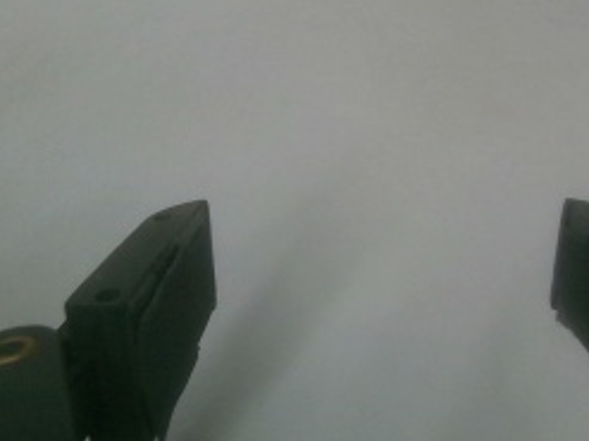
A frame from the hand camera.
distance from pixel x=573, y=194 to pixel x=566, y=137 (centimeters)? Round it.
3 cm
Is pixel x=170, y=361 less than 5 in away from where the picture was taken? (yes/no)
yes
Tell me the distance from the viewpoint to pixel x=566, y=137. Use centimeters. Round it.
20 cm
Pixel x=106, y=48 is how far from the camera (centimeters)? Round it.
18 cm
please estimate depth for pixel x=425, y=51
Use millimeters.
205 mm
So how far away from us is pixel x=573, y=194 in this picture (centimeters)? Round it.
19 cm
